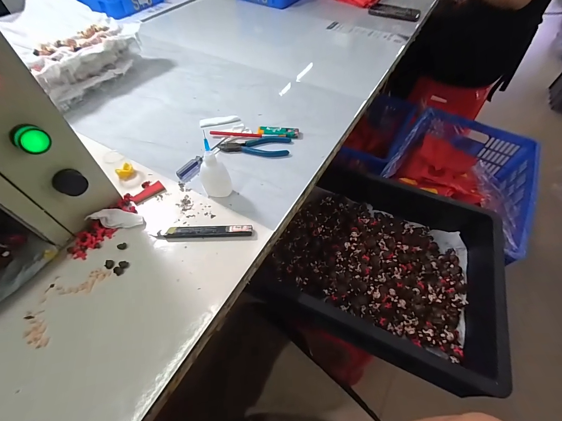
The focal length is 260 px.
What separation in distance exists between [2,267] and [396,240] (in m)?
0.736

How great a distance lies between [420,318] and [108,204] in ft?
2.059

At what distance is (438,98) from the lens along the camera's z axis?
1381mm

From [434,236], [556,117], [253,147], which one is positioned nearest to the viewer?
[253,147]

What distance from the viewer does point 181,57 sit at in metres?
0.696

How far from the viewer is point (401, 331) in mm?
557

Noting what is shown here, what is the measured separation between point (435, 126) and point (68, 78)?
4.396ft

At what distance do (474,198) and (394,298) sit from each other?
70.2 centimetres

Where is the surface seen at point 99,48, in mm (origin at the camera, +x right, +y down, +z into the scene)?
(-374, -334, 531)

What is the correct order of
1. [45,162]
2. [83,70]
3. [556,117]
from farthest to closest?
[556,117], [83,70], [45,162]

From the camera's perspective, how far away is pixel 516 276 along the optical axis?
40.66 inches

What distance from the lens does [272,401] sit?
425 mm

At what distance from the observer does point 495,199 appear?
1.072 metres

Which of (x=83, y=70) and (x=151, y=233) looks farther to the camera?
(x=83, y=70)

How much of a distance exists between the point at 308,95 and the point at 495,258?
0.536m

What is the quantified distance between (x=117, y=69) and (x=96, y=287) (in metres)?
0.509

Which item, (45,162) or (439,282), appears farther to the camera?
(439,282)

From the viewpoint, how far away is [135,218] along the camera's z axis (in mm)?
376

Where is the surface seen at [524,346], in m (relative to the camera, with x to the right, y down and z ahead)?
(0.934, 0.524, 0.991)

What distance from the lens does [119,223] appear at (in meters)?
0.369

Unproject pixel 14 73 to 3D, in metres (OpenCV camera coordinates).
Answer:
(-0.250, -0.129, 0.242)

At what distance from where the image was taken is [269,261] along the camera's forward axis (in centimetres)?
64.7

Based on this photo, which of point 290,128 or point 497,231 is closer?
point 290,128
